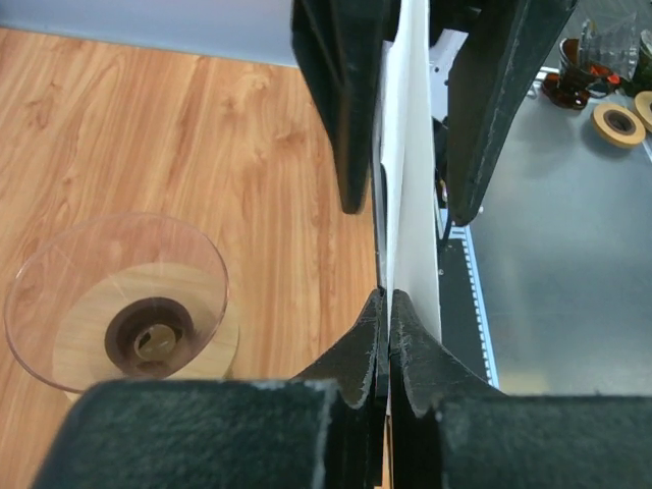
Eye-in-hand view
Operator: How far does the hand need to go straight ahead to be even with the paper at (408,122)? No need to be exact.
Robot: 3 cm
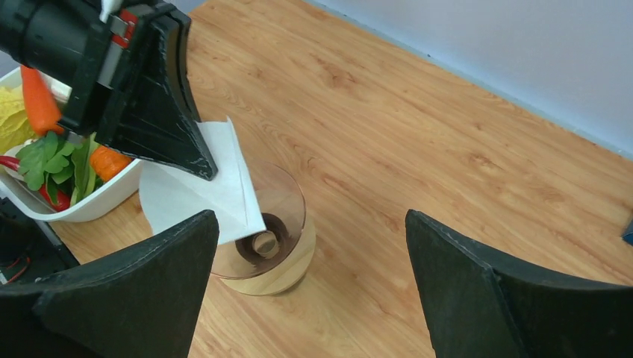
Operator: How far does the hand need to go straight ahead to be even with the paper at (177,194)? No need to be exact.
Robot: 7 cm
